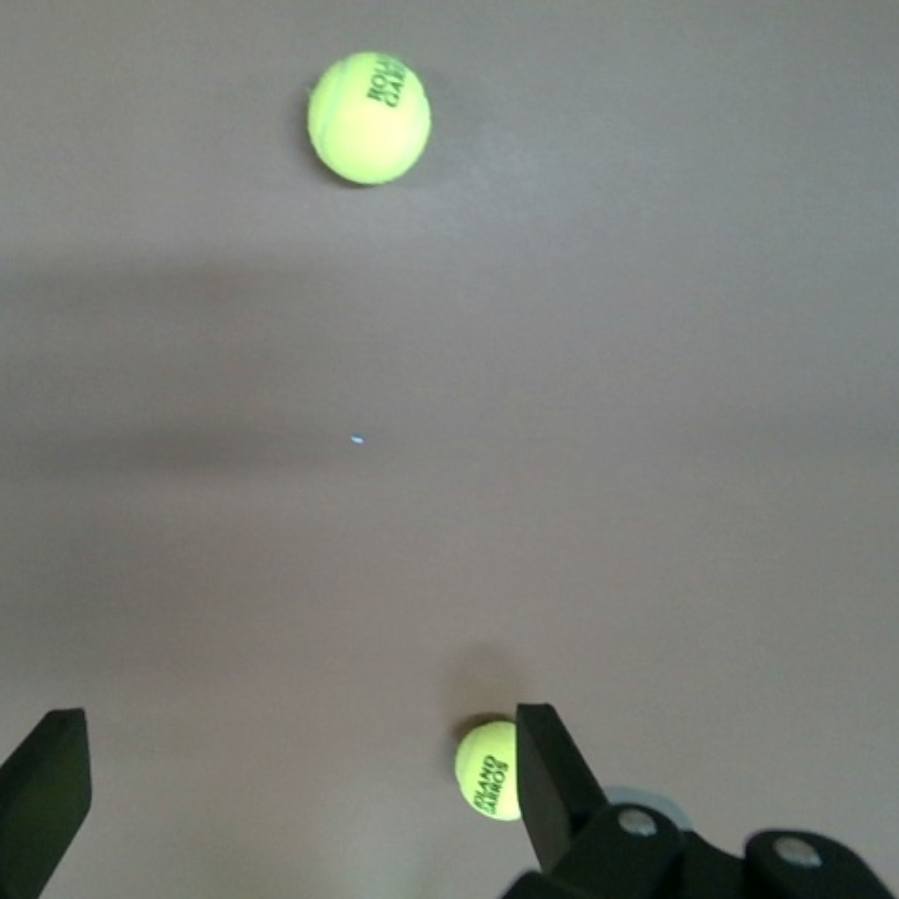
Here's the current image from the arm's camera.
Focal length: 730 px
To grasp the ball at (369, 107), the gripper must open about 6.6 centimetres.
